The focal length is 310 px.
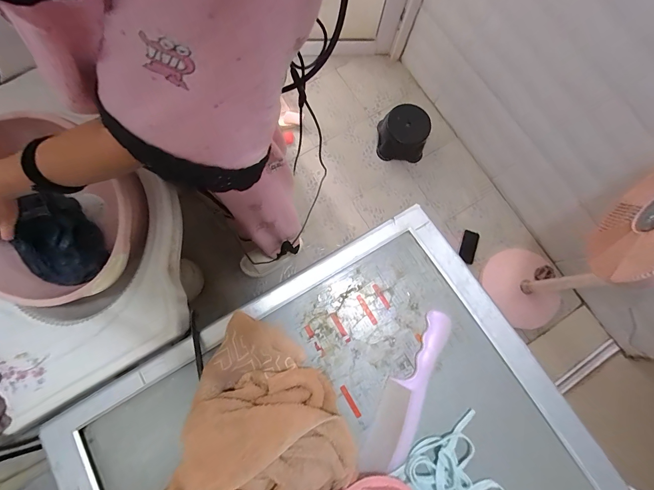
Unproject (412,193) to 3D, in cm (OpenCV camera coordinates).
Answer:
(39.9, -24.2, 145.1)

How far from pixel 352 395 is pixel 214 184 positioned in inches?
11.63

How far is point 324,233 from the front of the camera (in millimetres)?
1419

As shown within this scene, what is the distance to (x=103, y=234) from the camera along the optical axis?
63.3 cm

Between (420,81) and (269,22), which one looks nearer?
(269,22)

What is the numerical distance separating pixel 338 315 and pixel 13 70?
0.592 metres

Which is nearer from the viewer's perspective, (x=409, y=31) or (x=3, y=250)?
(x=3, y=250)

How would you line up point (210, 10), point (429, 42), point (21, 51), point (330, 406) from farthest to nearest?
1. point (429, 42)
2. point (21, 51)
3. point (330, 406)
4. point (210, 10)

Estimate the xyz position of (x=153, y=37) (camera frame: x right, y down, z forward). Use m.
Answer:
(-0.098, -0.117, 0.171)

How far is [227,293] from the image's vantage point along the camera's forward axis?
133.7 centimetres

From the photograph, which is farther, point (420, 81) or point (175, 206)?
point (420, 81)

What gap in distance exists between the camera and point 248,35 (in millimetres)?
169

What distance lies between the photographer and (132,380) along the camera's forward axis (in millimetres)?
376

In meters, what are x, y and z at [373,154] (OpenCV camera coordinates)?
(0.228, -0.449, 1.517)

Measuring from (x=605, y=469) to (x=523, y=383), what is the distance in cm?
11.6

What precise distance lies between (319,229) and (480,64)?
93.1 cm

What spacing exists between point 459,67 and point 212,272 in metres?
1.377

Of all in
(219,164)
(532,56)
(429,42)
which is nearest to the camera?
(219,164)

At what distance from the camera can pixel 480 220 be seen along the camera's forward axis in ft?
4.727

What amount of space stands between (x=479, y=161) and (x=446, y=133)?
21.4cm

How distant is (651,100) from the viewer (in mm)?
807

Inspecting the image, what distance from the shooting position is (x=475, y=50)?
1.197 m

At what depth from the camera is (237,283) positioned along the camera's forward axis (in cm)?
136.0
